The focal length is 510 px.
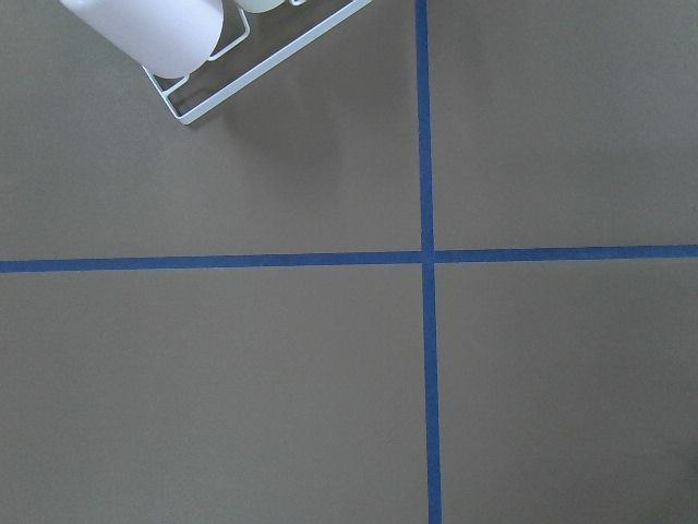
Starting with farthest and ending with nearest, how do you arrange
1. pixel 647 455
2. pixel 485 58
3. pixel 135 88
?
pixel 135 88 → pixel 485 58 → pixel 647 455

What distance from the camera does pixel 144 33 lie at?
1.029ft

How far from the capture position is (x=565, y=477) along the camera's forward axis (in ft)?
1.248

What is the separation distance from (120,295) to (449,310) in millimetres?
274

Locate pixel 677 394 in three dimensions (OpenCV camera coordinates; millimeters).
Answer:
(245, 97, 377)

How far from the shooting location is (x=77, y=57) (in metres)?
0.453

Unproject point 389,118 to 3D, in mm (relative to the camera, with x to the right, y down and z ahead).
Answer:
(33, -121, 419)

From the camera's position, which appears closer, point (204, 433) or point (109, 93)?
point (204, 433)

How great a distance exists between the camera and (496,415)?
15.33 inches

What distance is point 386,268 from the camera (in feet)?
1.340

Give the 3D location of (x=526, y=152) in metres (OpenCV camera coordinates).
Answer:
(0.141, -0.090, 0.405)

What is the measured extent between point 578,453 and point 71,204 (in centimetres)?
46.1

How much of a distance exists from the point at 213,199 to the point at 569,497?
1.198 ft

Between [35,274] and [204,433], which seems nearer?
[204,433]

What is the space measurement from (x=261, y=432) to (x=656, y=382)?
30.6 centimetres

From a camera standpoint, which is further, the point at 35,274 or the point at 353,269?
the point at 35,274

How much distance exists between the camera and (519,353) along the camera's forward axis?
1.286 feet

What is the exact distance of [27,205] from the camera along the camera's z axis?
445 millimetres

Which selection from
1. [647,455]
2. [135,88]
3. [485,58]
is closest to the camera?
[647,455]

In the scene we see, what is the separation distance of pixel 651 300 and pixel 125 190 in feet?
1.428

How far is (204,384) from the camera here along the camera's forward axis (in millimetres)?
415

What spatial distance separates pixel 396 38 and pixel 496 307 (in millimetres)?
237

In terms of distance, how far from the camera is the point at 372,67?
425 millimetres
